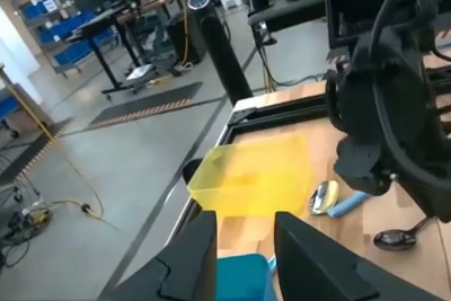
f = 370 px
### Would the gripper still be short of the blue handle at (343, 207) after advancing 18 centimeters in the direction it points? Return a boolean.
True

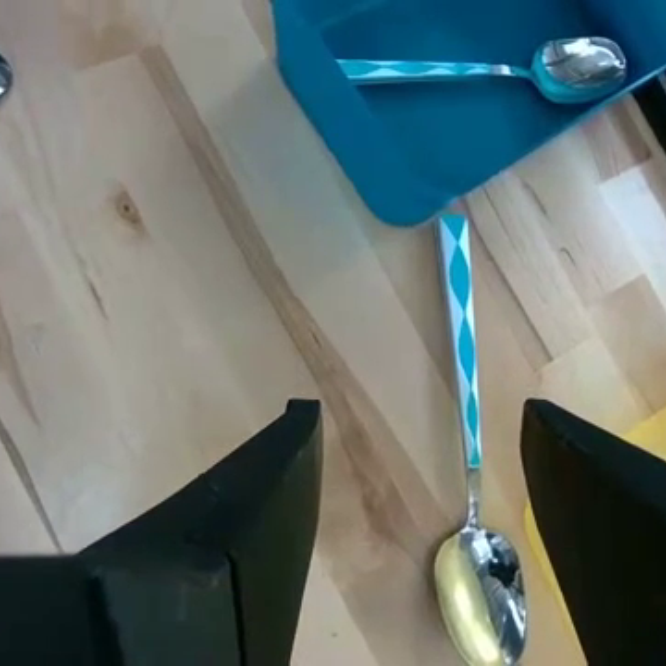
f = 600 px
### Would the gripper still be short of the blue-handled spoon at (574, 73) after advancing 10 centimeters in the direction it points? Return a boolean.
True

